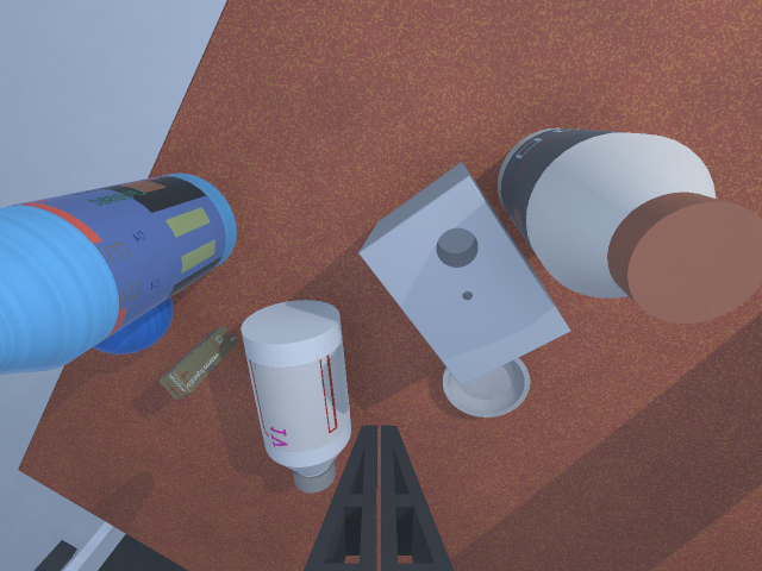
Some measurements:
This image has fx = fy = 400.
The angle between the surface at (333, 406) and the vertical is 30°.
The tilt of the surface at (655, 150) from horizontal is 63°.
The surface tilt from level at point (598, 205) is 63°.
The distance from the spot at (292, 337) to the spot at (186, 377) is 2.9 inches.
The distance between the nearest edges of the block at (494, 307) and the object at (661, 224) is 0.2 inches.
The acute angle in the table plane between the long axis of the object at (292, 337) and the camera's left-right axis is 87°.
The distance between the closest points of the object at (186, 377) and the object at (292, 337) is 1.0 inches.
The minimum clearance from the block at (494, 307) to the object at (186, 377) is 5.5 inches.
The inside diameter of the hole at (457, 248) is 0.7 inches.
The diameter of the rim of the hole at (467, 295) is 0.2 inches.
